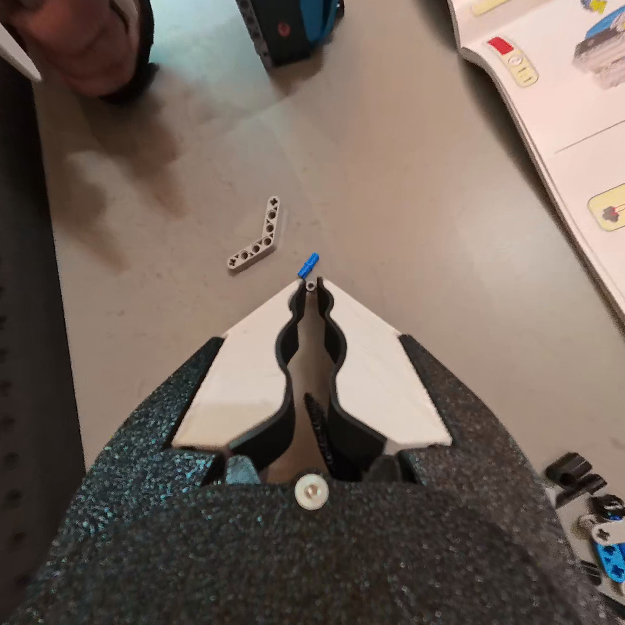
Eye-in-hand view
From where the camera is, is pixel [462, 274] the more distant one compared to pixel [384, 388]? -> yep
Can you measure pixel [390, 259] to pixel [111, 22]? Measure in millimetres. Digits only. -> 206
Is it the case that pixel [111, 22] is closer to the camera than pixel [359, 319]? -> nope
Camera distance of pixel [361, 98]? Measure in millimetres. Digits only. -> 171
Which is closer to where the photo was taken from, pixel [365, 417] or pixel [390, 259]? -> pixel [365, 417]
